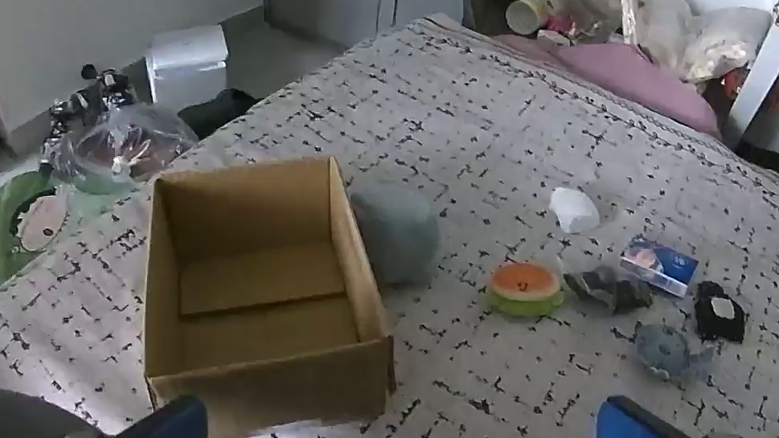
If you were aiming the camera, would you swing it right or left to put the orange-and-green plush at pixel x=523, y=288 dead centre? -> Right.
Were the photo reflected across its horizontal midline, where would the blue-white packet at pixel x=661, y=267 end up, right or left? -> Right.
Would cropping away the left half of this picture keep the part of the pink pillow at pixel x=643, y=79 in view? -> Yes.
